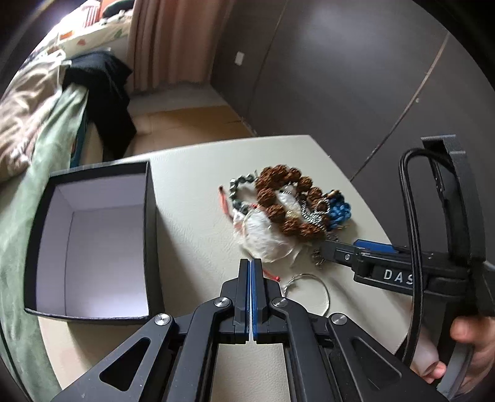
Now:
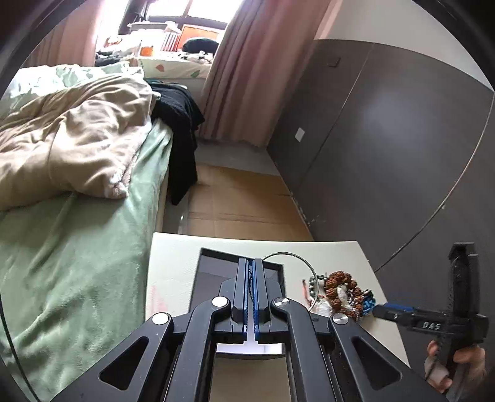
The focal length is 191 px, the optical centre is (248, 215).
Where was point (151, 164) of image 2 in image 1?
[57, 125]
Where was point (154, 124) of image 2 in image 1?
[65, 89]
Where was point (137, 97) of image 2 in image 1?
[45, 75]
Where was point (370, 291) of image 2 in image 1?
[337, 192]
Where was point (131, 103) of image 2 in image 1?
[40, 82]
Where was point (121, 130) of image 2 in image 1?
[32, 109]
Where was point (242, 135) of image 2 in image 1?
[180, 76]
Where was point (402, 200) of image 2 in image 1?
[365, 97]
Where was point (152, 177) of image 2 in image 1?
[56, 136]
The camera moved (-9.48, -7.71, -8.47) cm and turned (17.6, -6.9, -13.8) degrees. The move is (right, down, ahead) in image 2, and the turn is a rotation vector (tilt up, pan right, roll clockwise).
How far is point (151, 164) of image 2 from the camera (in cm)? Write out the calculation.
Same point in image 1: (57, 125)
Lens distortion: too large to triangulate
Depth by eye ≈ 39.1 cm
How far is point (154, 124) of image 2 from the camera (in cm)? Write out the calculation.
Same point in image 1: (65, 89)
Lens distortion: too large to triangulate
Depth by eye ≈ 50.2 cm
